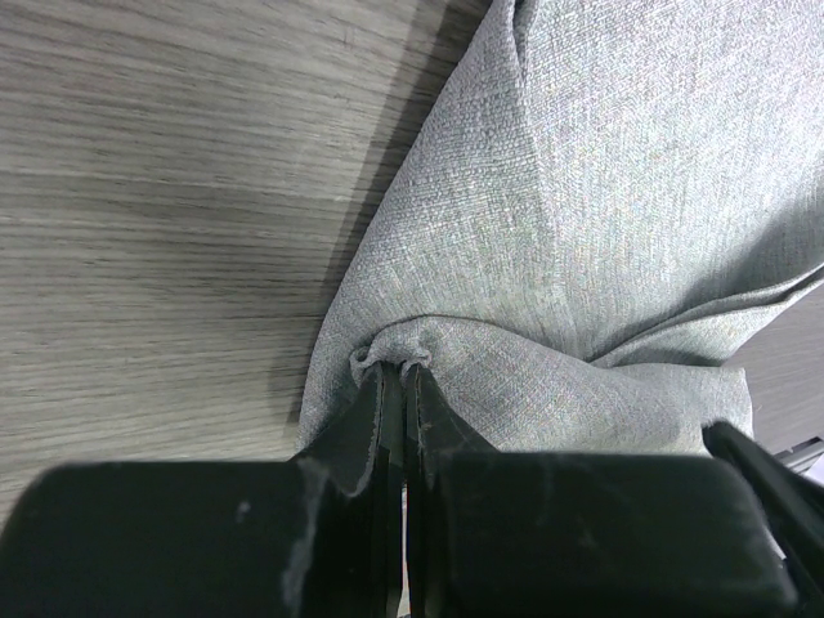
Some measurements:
Is the cloth at (x=599, y=218) within 4 centimetres of the gripper's line of approach? No.
Distance of the cloth at (x=599, y=218) from the lens? [centimeters] No need to be exact. Say it as you would aloud. Seventeen centimetres.
